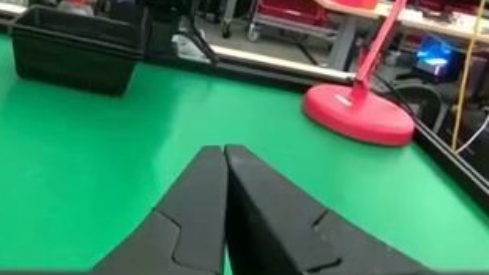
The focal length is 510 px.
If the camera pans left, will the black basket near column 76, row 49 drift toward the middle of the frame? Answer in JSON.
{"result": "yes"}
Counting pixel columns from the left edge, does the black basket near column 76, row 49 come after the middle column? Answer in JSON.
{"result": "no"}
